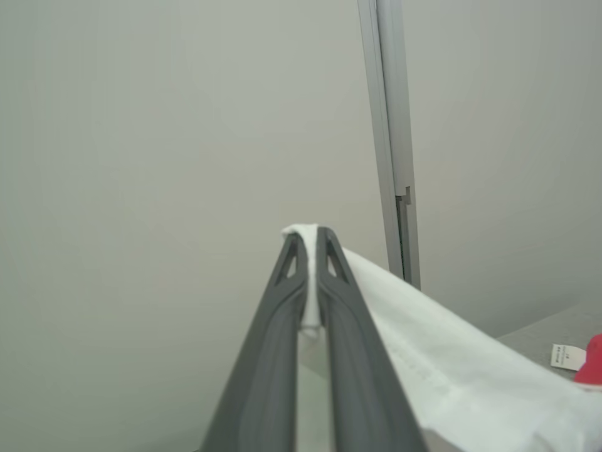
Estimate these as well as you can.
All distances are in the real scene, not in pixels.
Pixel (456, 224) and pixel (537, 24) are 15 inches apart.
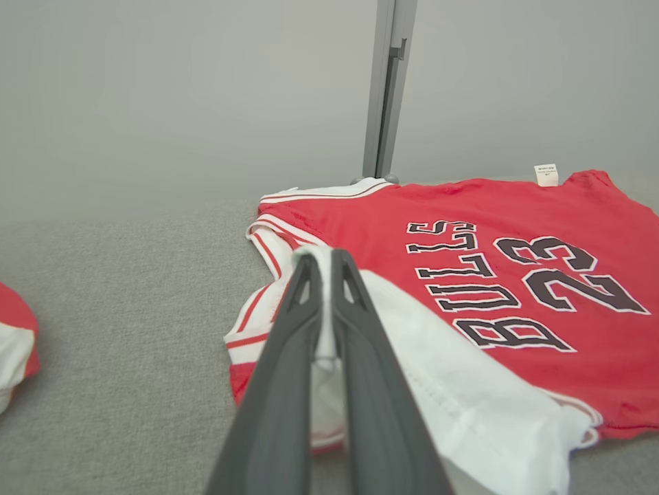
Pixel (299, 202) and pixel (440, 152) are 19 inches apart.
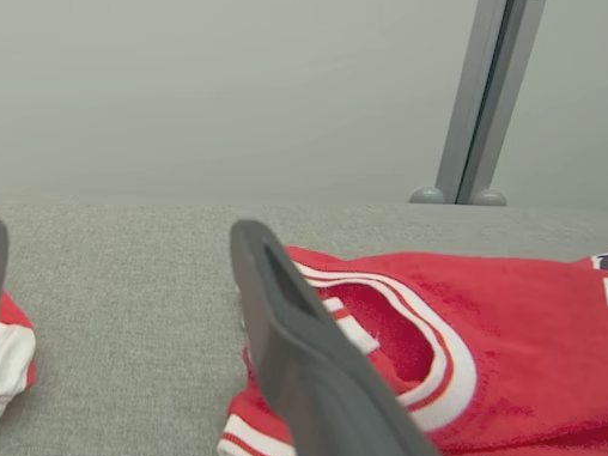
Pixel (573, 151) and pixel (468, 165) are 4 inches apart.
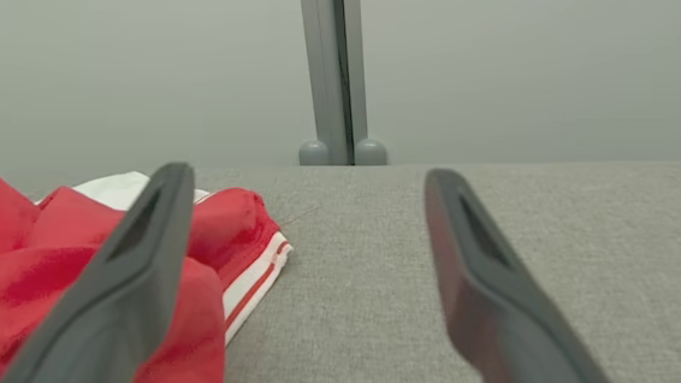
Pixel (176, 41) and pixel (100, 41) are 4 inches apart.
